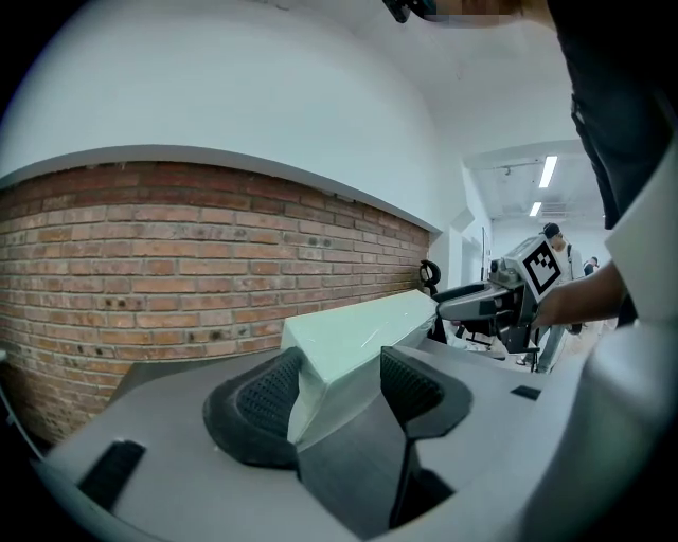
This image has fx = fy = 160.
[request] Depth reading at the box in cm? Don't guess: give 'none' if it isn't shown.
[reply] 11.0
